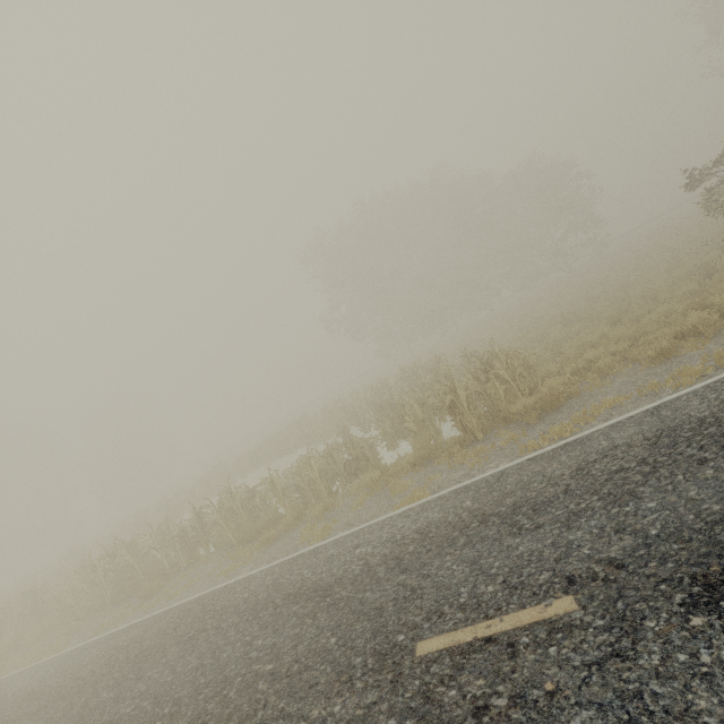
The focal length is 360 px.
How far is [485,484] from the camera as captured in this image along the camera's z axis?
6.77m

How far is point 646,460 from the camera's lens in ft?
16.4

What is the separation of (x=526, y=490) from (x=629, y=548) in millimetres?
2045

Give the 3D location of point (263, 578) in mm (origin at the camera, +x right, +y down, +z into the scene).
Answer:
(-2188, 4787, 8000)

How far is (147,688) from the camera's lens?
6.14 m

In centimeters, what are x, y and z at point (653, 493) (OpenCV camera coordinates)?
(350, 158, 434)

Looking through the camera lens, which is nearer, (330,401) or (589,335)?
(589,335)

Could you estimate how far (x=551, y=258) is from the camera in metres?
32.8

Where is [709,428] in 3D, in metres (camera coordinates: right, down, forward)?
(4.75, 0.90, 4.95)

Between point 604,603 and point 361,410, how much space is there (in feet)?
56.3

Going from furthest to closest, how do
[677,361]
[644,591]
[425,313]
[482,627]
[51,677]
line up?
1. [425,313]
2. [51,677]
3. [677,361]
4. [482,627]
5. [644,591]

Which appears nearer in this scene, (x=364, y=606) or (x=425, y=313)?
(x=364, y=606)

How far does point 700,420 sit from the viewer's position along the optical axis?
205 inches

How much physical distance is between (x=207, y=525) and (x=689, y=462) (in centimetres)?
1522

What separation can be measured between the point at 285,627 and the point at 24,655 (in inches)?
563

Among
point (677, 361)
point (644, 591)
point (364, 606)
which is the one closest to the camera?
point (644, 591)

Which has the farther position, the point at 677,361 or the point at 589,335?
the point at 589,335

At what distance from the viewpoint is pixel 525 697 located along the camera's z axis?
302 centimetres

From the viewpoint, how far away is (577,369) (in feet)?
32.7

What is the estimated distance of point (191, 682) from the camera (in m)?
5.63
